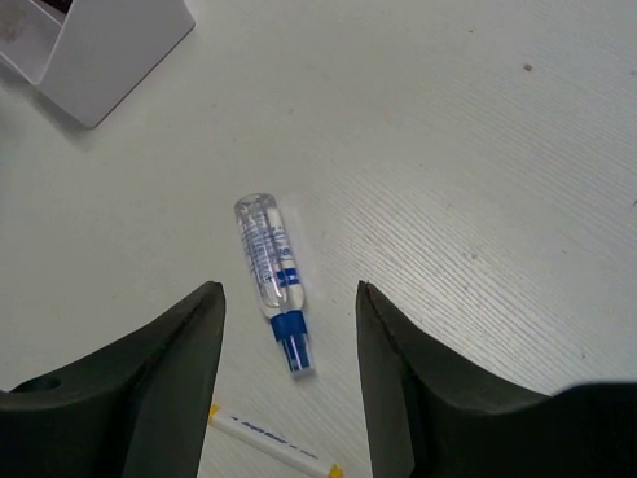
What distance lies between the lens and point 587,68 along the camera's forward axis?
380 mm

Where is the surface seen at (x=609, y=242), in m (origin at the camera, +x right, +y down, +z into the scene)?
(0.193, 0.003, 0.337)

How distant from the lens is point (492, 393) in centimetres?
7.3

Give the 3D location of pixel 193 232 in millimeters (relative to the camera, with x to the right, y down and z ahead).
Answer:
(-99, -5, 401)

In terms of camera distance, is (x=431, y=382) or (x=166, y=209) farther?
(x=166, y=209)

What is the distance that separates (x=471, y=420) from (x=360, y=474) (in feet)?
1.002

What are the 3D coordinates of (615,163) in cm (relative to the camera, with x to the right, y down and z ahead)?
(20.7, -5.2, 35.3)

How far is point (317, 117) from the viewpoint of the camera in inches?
16.27

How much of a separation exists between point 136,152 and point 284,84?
0.141 meters

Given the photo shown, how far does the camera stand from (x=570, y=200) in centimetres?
35.1

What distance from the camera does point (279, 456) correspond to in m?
0.334

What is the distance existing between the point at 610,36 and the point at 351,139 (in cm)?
21.1

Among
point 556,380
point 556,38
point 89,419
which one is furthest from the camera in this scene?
point 556,38

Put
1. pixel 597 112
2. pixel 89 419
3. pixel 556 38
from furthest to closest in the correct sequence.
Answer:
pixel 556 38 → pixel 597 112 → pixel 89 419

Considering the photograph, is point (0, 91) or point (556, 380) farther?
point (0, 91)

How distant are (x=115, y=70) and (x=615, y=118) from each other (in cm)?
40.0

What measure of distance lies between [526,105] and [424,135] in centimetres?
7.9

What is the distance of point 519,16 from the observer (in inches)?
16.00

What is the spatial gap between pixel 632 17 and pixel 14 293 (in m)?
0.539

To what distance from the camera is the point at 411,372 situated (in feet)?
0.274

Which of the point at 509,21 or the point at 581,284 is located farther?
the point at 509,21

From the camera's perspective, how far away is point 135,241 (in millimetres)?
409

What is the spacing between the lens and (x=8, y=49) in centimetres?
44.5
